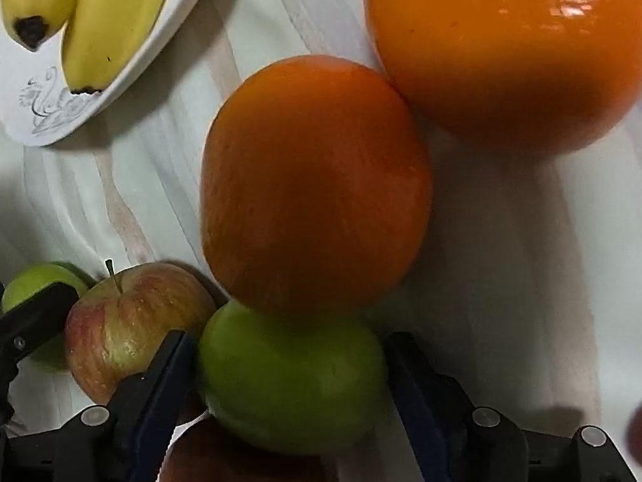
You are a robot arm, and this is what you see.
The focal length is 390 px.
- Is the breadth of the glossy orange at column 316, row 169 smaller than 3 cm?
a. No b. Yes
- a
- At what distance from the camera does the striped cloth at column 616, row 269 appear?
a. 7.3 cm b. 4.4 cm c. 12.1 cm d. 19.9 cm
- a
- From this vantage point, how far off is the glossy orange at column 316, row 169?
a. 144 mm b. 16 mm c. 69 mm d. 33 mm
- c
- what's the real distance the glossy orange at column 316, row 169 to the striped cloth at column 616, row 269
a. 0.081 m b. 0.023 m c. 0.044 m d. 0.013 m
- a
